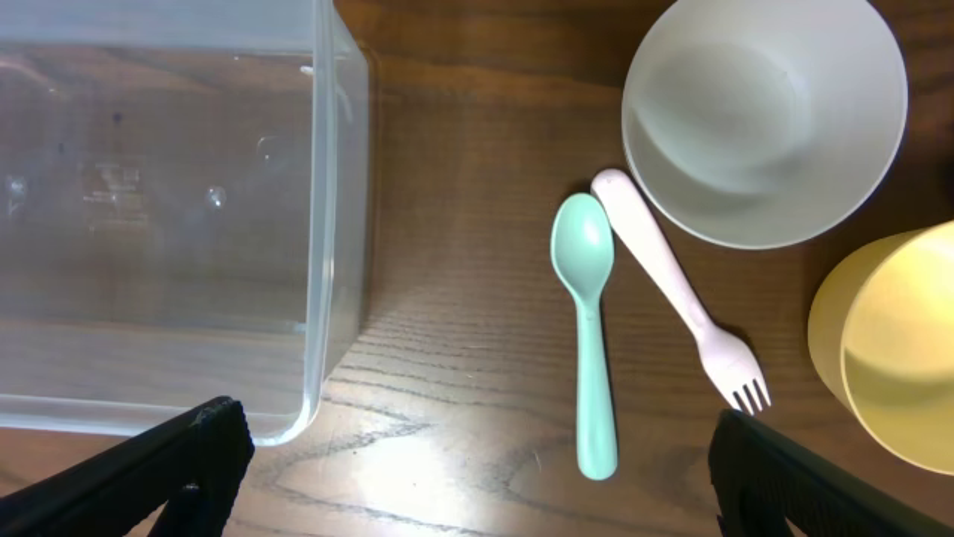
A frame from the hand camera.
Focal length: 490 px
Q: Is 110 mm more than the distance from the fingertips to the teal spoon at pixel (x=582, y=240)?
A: no
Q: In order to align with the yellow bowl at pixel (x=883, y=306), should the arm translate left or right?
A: Easy: right.
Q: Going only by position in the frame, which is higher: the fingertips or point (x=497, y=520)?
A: The fingertips are higher in the frame.
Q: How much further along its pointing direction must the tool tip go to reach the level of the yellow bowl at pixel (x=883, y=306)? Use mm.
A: Estimated 154 mm.
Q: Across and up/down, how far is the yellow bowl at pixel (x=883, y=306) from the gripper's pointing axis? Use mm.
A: Move 219 mm right and 55 mm down.
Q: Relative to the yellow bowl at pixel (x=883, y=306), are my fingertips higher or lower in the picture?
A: The fingertips are lower in the picture.
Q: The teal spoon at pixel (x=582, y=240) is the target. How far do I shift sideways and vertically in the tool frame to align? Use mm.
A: It's 58 mm right and 24 mm down in the gripper's frame.
